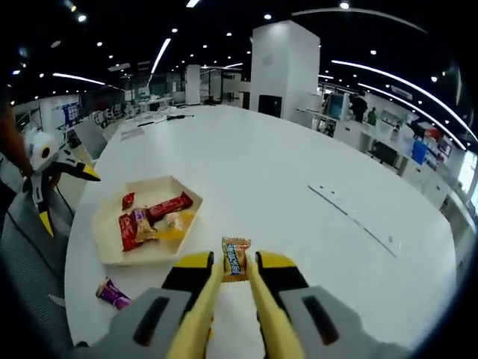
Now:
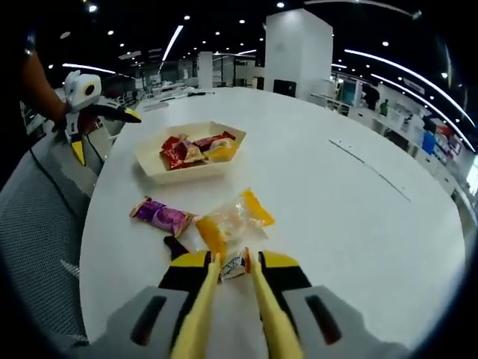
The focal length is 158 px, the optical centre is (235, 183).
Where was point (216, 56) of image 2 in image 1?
[203, 69]
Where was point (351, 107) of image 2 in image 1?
[338, 121]
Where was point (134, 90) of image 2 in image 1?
[122, 102]
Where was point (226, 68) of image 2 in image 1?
[214, 82]
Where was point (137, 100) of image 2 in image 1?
[125, 113]
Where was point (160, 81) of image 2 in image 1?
[148, 94]
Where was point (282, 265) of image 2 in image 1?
on the gripper
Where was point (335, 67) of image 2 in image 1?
[322, 78]
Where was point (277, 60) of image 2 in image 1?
[263, 74]
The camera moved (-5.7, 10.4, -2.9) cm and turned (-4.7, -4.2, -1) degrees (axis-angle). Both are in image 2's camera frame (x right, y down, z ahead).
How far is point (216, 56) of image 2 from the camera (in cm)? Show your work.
Same point in image 1: (203, 69)
Lens distortion: too large to triangulate
Depth ≈ 474.8 cm
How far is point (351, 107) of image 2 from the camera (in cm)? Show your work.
Same point in image 1: (338, 121)
Lens distortion: too large to triangulate
Depth ≈ 157.0 cm
